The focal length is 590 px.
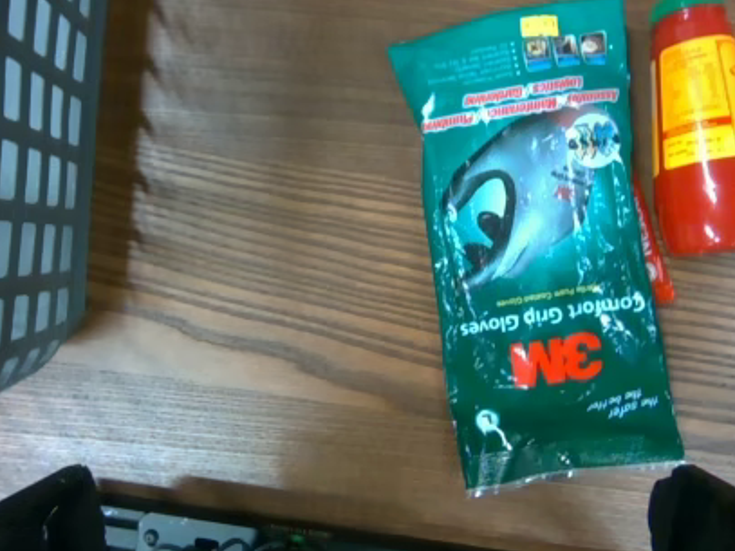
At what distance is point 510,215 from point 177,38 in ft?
0.789

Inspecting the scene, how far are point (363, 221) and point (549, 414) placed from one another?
0.171m

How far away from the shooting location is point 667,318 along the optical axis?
1.232ft

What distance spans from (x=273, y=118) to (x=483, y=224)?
15.1cm

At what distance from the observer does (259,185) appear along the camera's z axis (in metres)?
0.385

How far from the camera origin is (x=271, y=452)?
390mm

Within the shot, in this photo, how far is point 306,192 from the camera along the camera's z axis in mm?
384

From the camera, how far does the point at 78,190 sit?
351 millimetres

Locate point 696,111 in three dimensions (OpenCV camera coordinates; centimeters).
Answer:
(18.4, -9.2, 32.1)

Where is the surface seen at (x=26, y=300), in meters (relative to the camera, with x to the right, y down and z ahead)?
(-0.173, 0.013, 0.302)

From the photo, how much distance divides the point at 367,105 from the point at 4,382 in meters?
0.257

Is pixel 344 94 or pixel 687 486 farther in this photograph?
pixel 344 94

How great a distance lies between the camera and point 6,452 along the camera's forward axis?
1.308 feet

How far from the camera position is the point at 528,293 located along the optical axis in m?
0.361

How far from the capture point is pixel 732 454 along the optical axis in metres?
0.376

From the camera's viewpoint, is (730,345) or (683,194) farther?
(730,345)

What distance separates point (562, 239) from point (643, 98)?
110mm

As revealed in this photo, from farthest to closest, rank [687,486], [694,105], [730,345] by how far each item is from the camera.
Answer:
[730,345], [694,105], [687,486]

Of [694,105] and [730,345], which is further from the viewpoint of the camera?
[730,345]

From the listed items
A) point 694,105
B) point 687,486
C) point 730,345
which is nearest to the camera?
point 687,486

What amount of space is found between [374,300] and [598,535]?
0.715ft

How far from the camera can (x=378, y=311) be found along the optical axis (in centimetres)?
38.4

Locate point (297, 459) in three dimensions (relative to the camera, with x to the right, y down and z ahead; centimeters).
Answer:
(-4.7, 12.3, 39.0)
